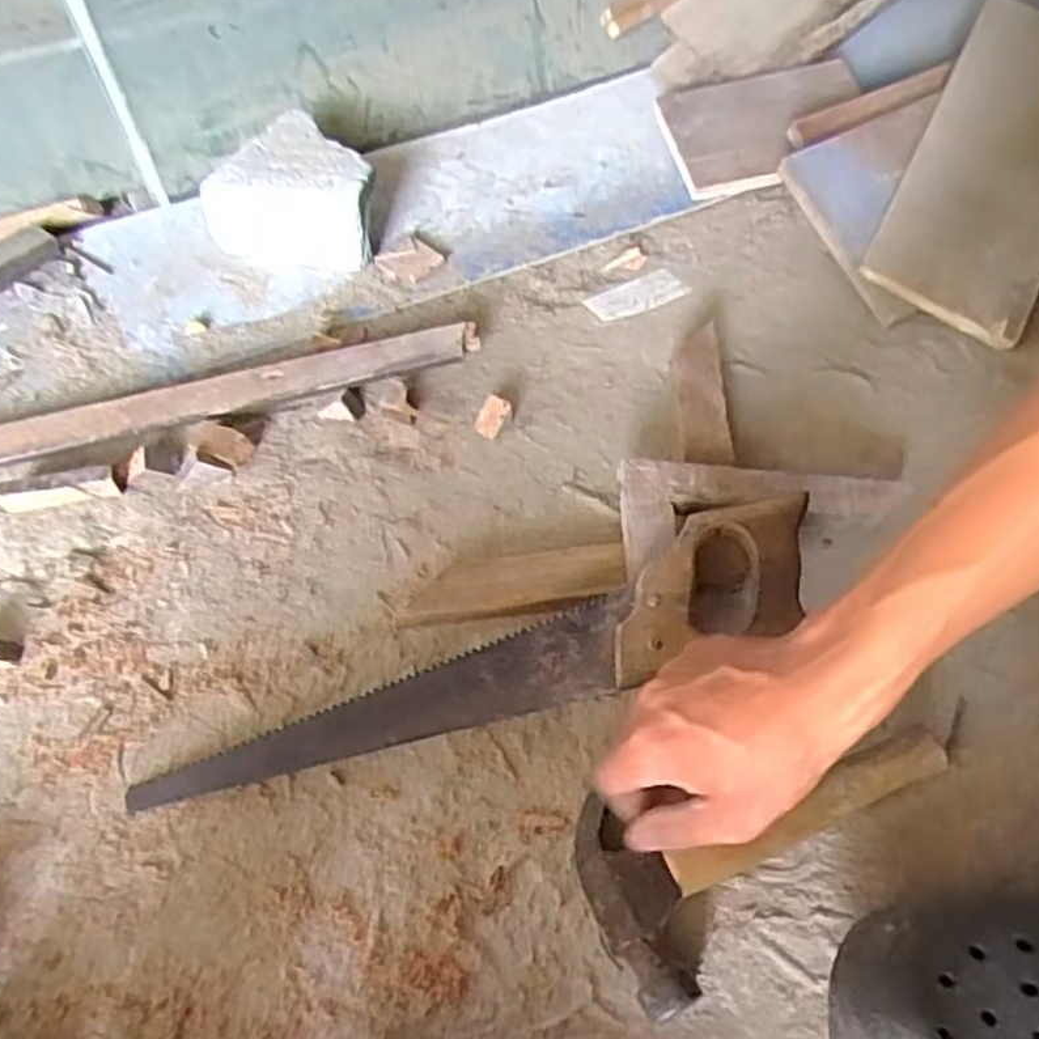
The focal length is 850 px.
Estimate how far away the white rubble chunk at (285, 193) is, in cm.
74.4
